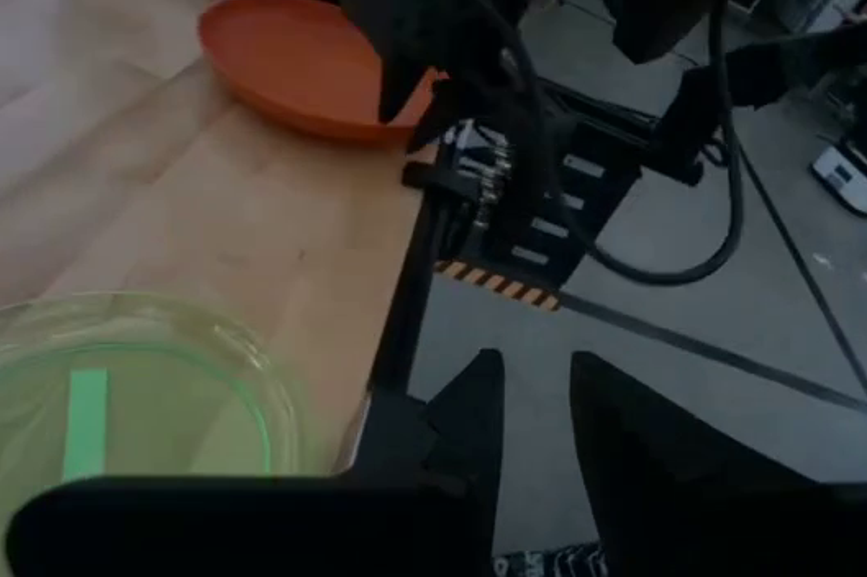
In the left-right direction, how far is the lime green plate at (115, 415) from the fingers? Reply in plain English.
Measured left/right from the fingertips, the lime green plate at (115, 415) sits 16.6cm to the left.

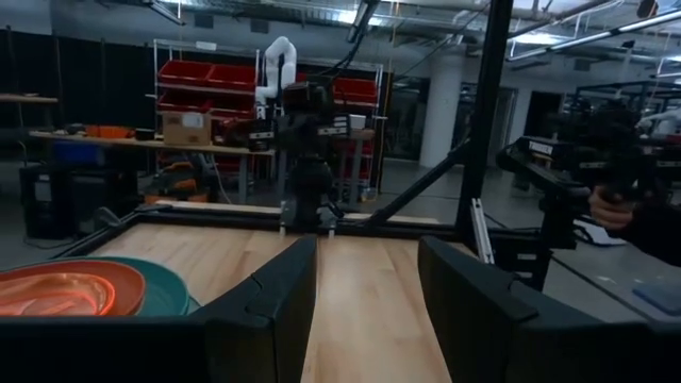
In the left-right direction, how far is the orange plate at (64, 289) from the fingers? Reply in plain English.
Measured left/right from the fingertips, the orange plate at (64, 289) sits 32.5cm to the left.

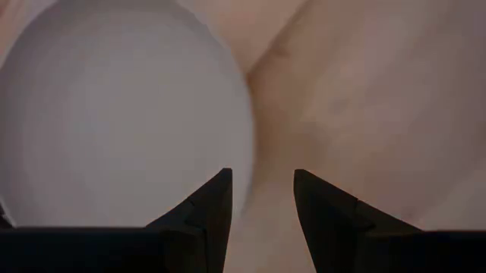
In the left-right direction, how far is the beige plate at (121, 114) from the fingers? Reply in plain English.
Measured left/right from the fingertips, the beige plate at (121, 114) sits 10.3cm to the left.

